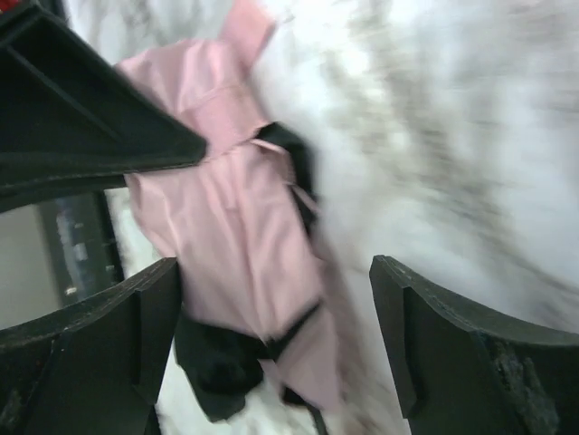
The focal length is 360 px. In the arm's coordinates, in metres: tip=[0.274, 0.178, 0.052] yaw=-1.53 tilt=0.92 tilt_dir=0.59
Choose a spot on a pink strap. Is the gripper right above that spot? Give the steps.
Pink strap: at (248, 27)
Going straight down, the gripper lands at: (280, 265)
Error right in the picture ≈ -0.047 m
Error up in the picture ≈ 0.118 m
Picture right, in the arm's axes = (cos(yaw), sin(yaw)) = (cos(-1.53), sin(-1.53)) = (0.041, -0.999)
Picture up, in the arm's axes = (-sin(yaw), cos(yaw)) = (0.999, 0.041)
Move = error right × picture right + error up × picture up = -0.047 × (0.041, -0.999) + 0.118 × (0.999, 0.041) = (0.116, 0.052) m
Goal = tip + move = (0.274, 0.178) + (0.116, 0.052) = (0.390, 0.230) m
Length of the move = √(0.116² + 0.052²) = 0.127 m
Lined up (within 0.02 m)? 0.127 ≥ 0.02, so no
